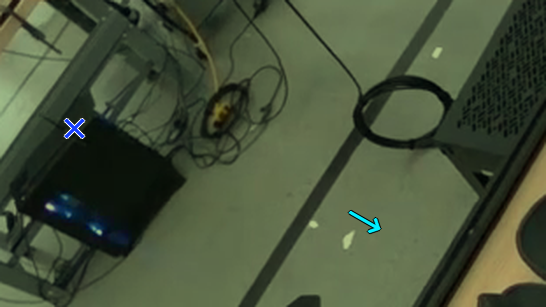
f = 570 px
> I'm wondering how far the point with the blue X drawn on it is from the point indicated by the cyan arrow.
1.4 metres
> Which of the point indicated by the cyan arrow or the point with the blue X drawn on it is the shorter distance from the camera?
The point indicated by the cyan arrow
